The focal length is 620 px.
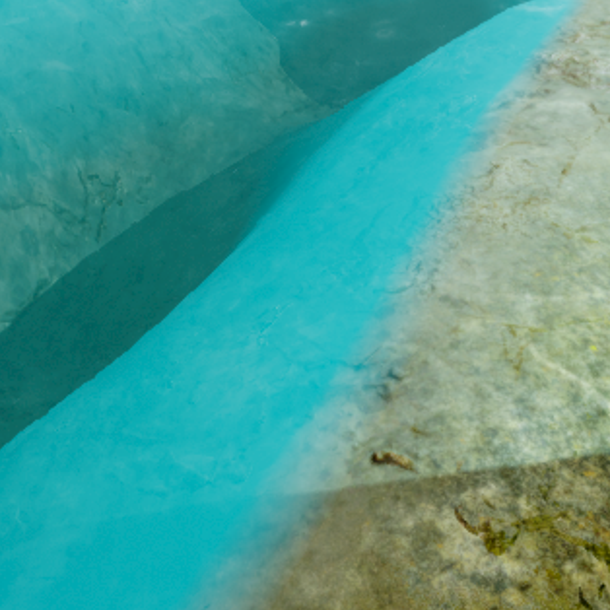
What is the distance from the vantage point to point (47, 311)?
541 inches

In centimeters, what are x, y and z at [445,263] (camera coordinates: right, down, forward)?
(138, -44, 606)

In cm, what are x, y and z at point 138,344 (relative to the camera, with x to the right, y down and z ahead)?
(-195, 40, 760)

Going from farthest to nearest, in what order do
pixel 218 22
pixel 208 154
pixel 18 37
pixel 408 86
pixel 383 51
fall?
pixel 383 51 > pixel 218 22 > pixel 208 154 > pixel 18 37 > pixel 408 86

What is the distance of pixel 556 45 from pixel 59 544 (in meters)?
9.12

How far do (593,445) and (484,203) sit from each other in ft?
9.63

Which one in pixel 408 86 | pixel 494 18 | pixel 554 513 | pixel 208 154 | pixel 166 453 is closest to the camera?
pixel 554 513

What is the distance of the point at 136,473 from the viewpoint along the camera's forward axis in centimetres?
563

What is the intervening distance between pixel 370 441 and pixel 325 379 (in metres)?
0.80

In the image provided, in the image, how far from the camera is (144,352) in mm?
7026

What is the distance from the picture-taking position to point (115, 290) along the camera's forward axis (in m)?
14.0

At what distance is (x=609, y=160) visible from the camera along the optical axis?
22.5 feet

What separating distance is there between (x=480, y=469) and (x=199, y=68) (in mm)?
13254

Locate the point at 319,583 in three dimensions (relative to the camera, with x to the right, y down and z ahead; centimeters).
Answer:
(10, 165, 416)

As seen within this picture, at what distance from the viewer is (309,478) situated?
4795 millimetres

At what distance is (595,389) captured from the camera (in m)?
4.80

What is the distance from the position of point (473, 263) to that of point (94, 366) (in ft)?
30.6

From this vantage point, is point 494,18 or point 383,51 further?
point 383,51

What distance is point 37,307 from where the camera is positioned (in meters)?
13.7

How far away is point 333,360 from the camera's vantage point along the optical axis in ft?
18.4

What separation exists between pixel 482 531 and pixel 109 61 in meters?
13.1

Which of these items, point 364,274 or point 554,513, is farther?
point 364,274

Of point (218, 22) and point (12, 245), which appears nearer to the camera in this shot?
point (12, 245)
